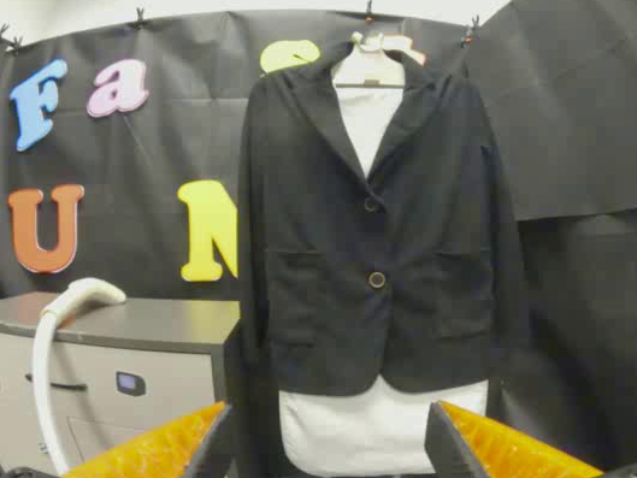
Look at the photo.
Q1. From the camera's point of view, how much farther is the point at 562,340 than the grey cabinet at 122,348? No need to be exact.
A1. 27 cm

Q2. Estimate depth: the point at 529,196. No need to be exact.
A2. 84 cm

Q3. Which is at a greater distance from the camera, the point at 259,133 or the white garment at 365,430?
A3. the point at 259,133

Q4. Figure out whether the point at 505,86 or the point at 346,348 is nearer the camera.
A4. the point at 346,348

